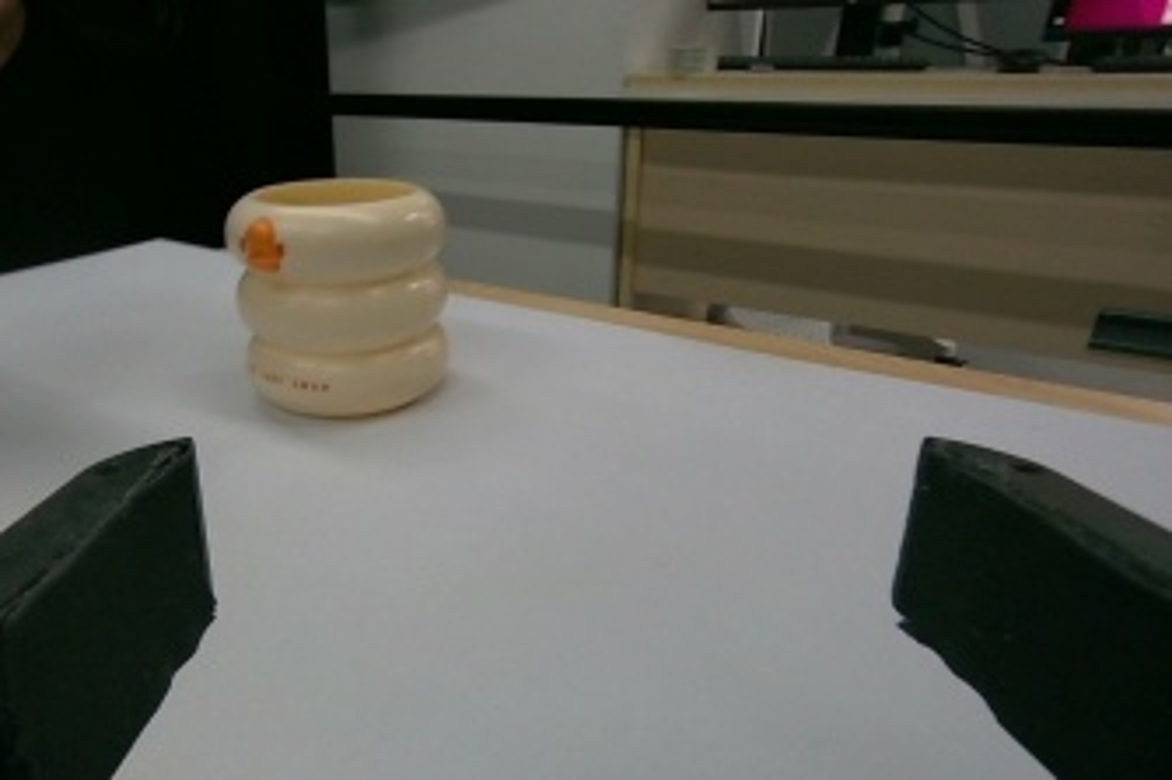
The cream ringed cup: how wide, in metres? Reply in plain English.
A grasp on the cream ringed cup requires a jaw opening of about 0.096 metres.
